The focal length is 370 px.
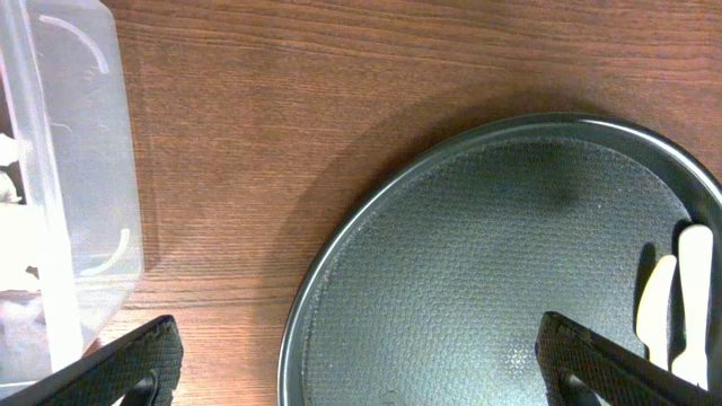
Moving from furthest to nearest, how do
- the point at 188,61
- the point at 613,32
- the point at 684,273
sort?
1. the point at 684,273
2. the point at 613,32
3. the point at 188,61

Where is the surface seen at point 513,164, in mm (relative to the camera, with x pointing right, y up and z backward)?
(105, 27, -251)

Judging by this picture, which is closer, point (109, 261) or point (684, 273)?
point (109, 261)

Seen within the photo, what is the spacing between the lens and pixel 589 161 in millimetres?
258

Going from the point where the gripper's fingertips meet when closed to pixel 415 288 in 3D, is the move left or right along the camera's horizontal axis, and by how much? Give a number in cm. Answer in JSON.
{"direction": "right", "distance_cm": 3.9}

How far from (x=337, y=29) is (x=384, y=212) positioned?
11.7 centimetres

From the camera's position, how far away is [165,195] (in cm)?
22.5

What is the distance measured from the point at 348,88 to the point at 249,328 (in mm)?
173

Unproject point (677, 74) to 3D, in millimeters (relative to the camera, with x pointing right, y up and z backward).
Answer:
(224, 92, -257)

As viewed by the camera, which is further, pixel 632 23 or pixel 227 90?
pixel 632 23

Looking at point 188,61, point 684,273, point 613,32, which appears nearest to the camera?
point 188,61

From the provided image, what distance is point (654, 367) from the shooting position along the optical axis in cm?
6.5

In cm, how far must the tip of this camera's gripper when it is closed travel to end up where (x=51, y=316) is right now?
11.8

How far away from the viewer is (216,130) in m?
0.22

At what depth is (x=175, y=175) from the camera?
0.22m

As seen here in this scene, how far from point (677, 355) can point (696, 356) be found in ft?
0.04

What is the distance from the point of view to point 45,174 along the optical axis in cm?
12.4

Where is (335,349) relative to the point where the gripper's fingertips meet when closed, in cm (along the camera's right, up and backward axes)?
(-1.7, -7.0, -16.5)

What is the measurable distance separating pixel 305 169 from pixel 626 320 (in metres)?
0.28

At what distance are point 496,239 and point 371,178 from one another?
10.2 cm

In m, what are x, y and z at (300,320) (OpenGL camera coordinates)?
(-0.040, -0.077, -0.242)

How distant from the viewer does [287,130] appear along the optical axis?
0.23m

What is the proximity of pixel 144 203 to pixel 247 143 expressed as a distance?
0.07 m

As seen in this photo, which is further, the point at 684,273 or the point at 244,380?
the point at 684,273

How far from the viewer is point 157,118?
21.5 centimetres

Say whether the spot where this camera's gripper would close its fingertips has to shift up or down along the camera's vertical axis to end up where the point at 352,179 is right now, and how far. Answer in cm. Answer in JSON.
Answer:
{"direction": "up", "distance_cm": 4.9}

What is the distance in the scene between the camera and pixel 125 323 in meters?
0.24
